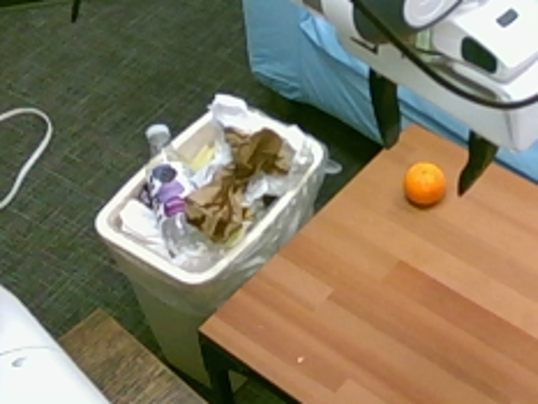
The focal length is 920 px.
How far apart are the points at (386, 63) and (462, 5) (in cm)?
13.0
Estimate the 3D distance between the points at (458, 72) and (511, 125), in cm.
6.1
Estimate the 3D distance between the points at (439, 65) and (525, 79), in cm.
8.1
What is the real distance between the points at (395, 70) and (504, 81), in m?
0.126
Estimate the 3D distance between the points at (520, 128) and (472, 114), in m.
0.050
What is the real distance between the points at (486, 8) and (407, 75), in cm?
11.7
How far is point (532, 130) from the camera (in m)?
0.721
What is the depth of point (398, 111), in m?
0.844
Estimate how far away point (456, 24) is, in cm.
67.4
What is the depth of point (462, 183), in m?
0.819
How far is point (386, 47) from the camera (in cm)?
77.7
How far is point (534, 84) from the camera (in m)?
0.694
